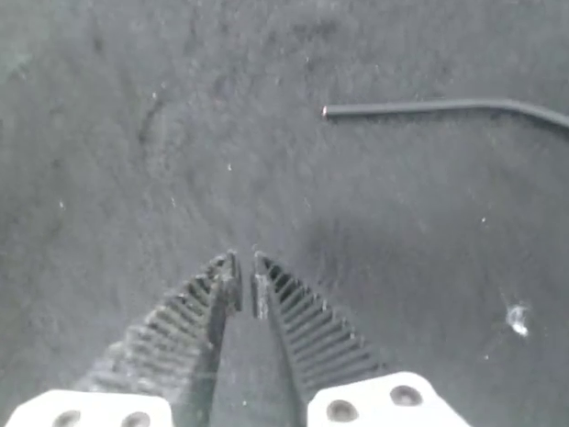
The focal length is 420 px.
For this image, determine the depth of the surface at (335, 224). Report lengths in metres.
0.155
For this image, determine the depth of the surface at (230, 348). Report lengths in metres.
0.156
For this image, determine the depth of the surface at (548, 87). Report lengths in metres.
0.153
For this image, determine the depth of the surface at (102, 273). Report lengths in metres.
0.157
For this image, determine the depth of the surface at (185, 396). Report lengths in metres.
0.078
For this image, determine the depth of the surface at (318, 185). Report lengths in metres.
0.155
